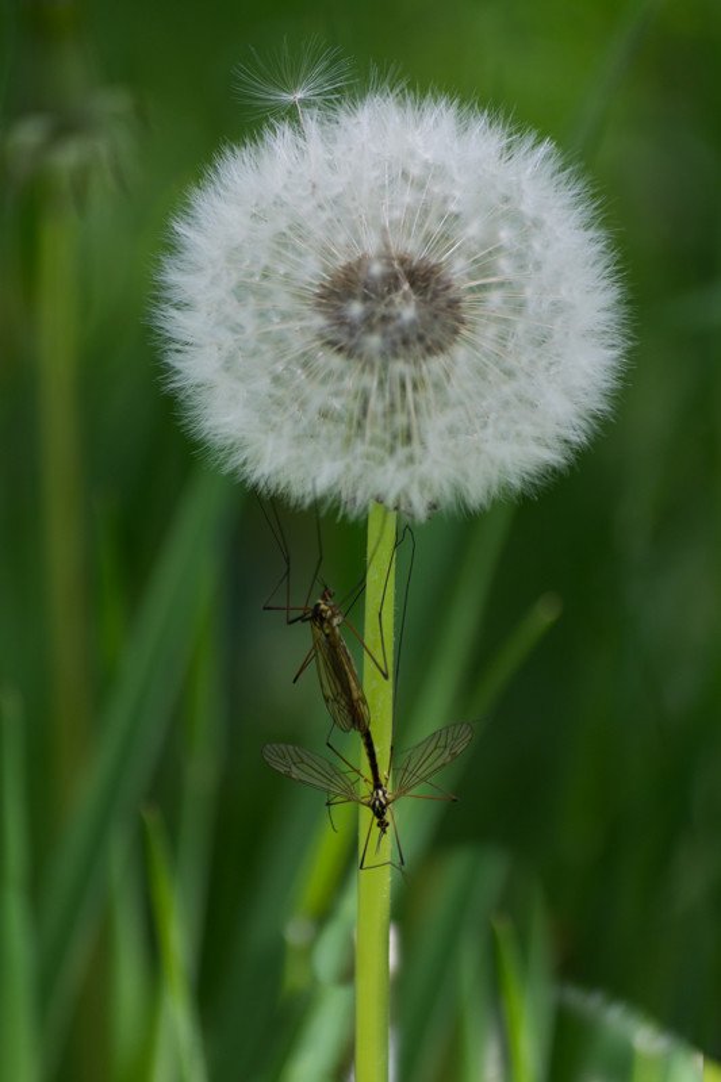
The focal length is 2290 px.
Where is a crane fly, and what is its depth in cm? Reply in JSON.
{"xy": [332, 639], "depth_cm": 21.9}
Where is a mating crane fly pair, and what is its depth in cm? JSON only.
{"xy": [353, 713], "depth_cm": 21.0}
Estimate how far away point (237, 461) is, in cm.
21.5
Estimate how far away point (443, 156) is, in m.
0.229
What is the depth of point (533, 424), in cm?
21.7
